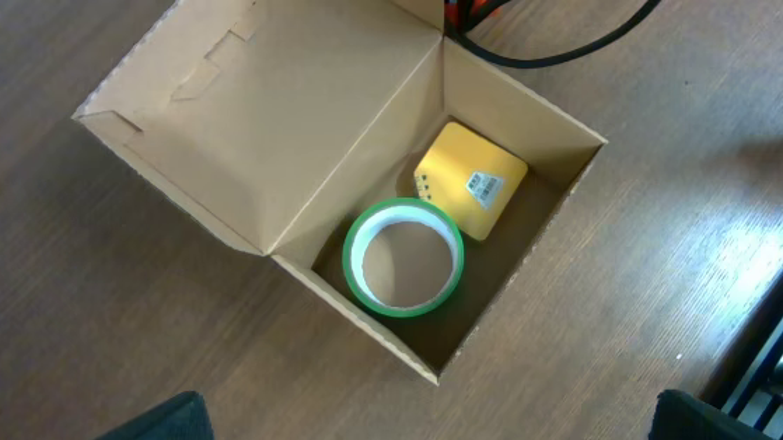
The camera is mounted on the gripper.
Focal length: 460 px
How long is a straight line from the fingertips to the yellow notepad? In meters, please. 0.303 metres
